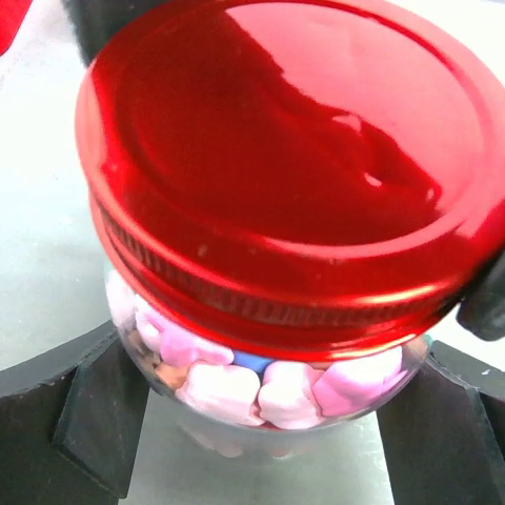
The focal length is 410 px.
I need to move sideways to line up with the red screw lid located at x=301, y=169, and the move is 6 mm right.
